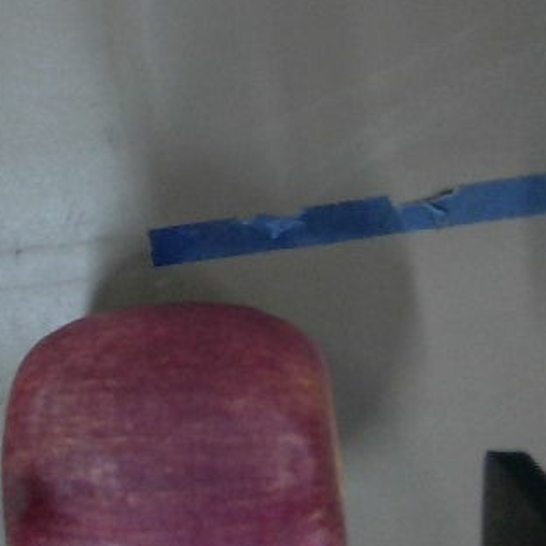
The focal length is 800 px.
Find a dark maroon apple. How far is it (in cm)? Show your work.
Location: (171, 452)
Endpoints: (4, 452), (336, 452)
Span in pixels = 336 - 4 = 332 px
Physical span ~ 6.2 cm
Depth = focal length * physical span / span in pixels = 800 * 6.2 / 332 = 14.9 cm
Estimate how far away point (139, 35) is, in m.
0.187
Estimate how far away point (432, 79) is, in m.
0.182
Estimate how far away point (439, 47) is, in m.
0.181
